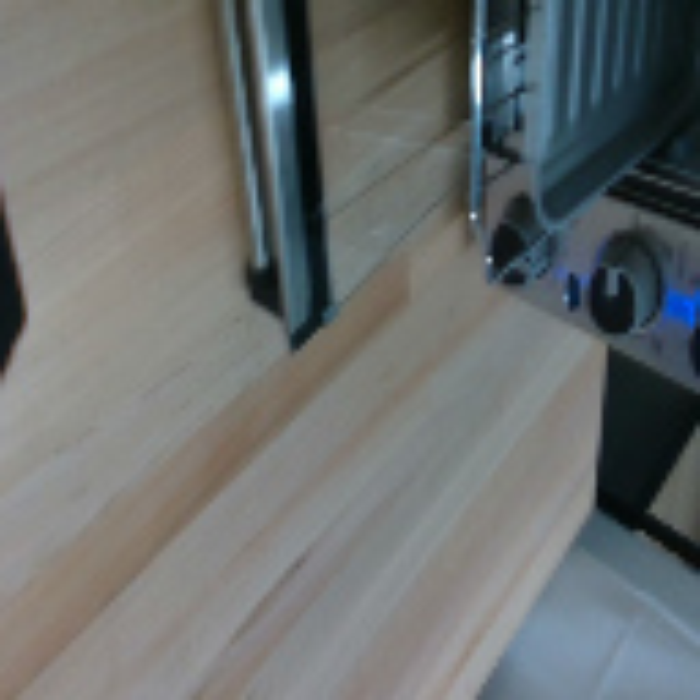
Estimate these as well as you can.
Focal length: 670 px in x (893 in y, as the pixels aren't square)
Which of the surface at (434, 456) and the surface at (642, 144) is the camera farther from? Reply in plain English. Of the surface at (434, 456) and the surface at (642, 144), the one farther from the camera is the surface at (434, 456).
